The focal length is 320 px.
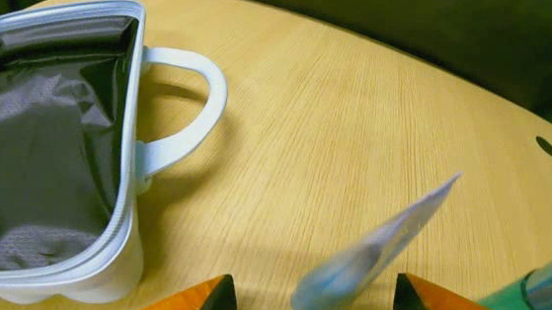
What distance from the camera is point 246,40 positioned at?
1.373 ft

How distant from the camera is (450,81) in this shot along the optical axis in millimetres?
463

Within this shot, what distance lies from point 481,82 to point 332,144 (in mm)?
380

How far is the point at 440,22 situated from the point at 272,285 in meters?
0.491

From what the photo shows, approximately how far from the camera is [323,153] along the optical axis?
0.285 m

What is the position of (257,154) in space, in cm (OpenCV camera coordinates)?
(-1.6, 0.0, 26.8)

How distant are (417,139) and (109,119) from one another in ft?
1.017

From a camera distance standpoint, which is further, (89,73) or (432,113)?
(432,113)

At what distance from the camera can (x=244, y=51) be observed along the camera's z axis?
396mm

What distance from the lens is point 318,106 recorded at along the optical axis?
13.17 inches

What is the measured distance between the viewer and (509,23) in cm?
36.6

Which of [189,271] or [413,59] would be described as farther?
[413,59]

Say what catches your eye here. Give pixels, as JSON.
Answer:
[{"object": "pale blue tube", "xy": [371, 252]}, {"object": "white suitcase", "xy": [15, 158]}]

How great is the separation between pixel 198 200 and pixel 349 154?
146mm

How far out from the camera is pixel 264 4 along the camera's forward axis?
532mm

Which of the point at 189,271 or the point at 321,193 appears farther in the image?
the point at 321,193

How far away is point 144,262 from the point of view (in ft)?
0.594

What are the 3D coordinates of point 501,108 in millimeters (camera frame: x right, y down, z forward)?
(383, -94, 437)
